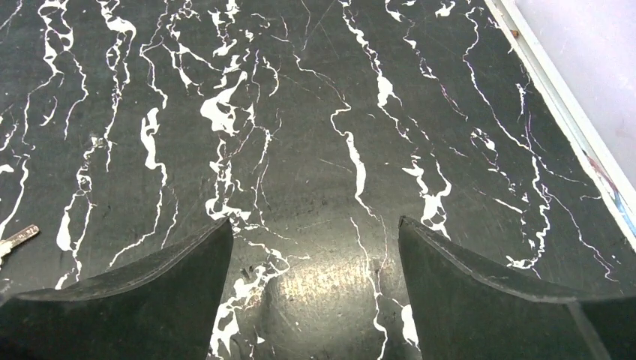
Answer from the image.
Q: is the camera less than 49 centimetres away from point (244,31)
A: yes
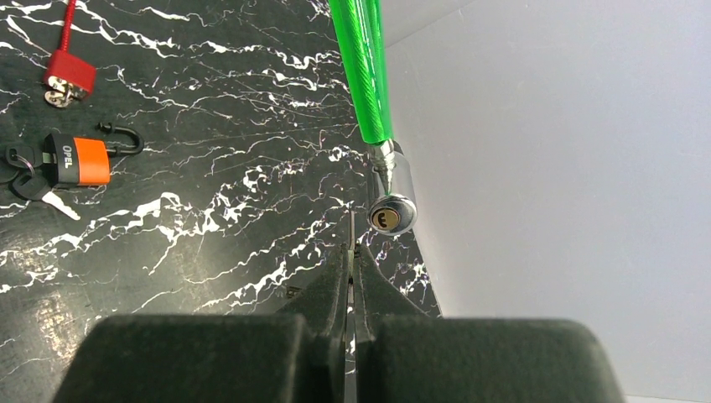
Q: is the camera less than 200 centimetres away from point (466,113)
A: yes
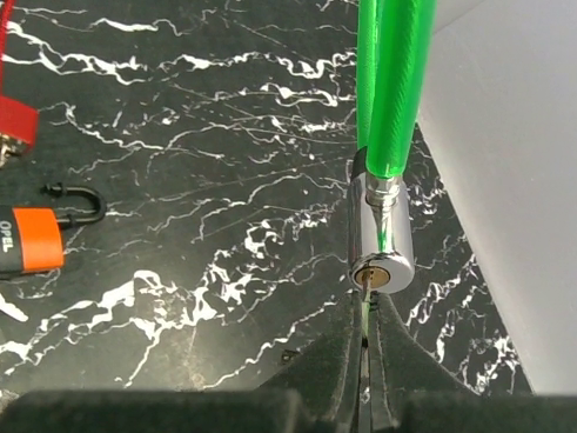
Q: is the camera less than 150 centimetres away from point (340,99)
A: yes
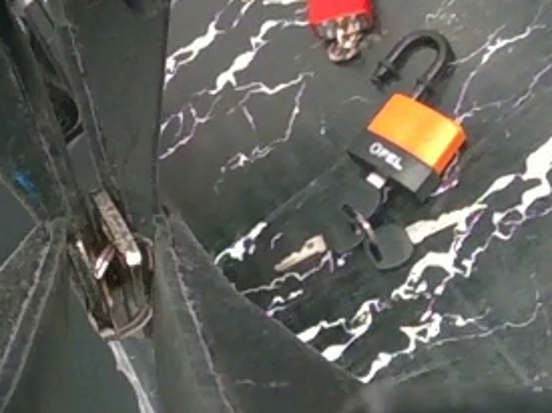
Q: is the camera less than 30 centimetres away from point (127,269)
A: yes
